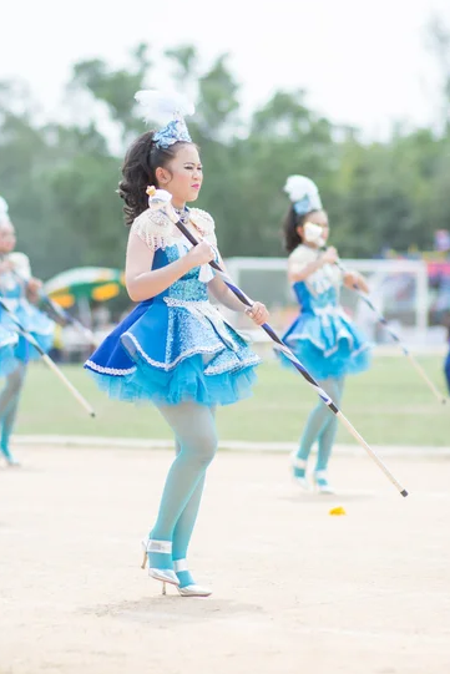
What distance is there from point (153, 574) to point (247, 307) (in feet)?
3.80

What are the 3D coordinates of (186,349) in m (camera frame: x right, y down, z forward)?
(-0.15, 0.05, 11.46)

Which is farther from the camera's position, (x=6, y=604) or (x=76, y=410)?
(x=76, y=410)

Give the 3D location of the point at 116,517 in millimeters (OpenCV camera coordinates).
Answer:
(-609, 1015, 16499)

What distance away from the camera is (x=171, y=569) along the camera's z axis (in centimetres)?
1160

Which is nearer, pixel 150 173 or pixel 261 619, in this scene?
pixel 261 619

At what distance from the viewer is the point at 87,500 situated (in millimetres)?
18233

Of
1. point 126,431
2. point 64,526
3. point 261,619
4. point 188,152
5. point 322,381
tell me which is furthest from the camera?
point 126,431

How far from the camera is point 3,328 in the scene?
1895 centimetres

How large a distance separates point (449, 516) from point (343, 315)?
3.55 meters

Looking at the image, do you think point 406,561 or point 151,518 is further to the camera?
point 151,518

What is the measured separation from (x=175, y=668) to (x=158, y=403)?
9.42ft

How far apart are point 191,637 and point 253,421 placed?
2300 cm

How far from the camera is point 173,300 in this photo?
11750mm

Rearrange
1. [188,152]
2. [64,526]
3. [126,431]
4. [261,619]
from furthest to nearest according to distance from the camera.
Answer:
[126,431] > [64,526] > [188,152] > [261,619]

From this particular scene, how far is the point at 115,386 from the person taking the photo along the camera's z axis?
1158cm

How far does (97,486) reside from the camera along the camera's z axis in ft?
64.8

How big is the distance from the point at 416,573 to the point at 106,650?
3.35 m

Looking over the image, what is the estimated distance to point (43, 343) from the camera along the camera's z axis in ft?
78.8

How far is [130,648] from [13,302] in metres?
14.4

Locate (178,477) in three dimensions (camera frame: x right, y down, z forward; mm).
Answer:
(-181, 554, 11554)

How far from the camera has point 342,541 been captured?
14517 mm

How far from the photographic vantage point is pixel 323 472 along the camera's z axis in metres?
19.1
